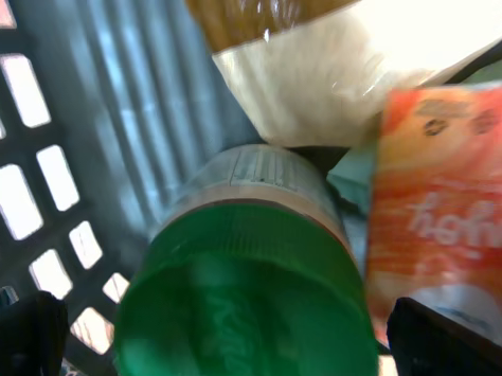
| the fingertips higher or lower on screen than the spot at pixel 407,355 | higher |
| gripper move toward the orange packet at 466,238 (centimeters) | 5.7 right, 2.8 up, 0.5 back |
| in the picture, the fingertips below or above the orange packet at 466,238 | below |
